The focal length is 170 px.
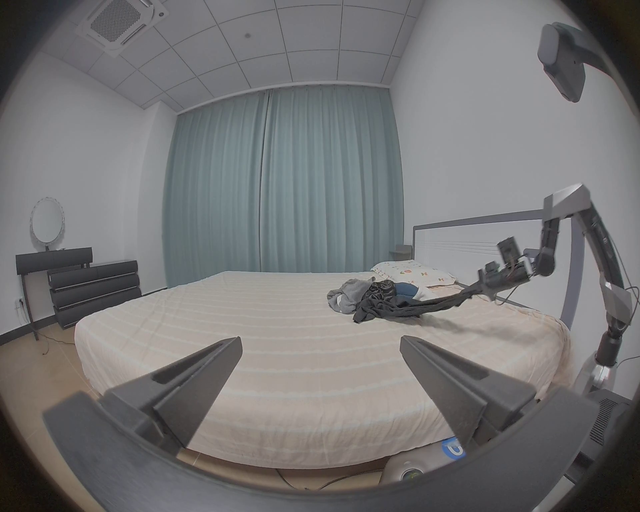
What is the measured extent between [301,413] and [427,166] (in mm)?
1836

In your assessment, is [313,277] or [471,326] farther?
[313,277]

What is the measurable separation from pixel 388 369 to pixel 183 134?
3477 millimetres

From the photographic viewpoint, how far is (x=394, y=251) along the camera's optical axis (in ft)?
6.374

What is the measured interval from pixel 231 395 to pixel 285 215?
1817 mm

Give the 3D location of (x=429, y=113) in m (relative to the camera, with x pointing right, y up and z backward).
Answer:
(0.978, 1.264, -1.093)

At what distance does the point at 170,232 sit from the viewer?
6.620ft

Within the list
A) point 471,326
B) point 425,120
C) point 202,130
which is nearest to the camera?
point 471,326

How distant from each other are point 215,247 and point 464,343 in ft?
7.848

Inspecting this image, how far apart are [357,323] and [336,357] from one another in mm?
212

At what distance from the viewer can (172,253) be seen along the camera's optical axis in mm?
2042

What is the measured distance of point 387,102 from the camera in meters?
1.768

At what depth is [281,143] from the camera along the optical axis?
185.4 centimetres

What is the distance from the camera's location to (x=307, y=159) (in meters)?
1.865

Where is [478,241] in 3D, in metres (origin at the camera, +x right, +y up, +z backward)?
(0.938, 0.083, -0.792)

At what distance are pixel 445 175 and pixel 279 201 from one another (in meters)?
1.658

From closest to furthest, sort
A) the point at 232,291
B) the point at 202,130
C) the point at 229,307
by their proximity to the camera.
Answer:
1. the point at 229,307
2. the point at 232,291
3. the point at 202,130

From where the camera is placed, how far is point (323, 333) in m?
0.552

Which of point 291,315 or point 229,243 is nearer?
point 291,315

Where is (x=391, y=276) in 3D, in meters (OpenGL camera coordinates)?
(0.529, -0.154, -1.208)

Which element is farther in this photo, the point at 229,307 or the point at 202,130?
the point at 202,130

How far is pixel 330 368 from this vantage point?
0.381 metres

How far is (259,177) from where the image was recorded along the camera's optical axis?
1891 mm
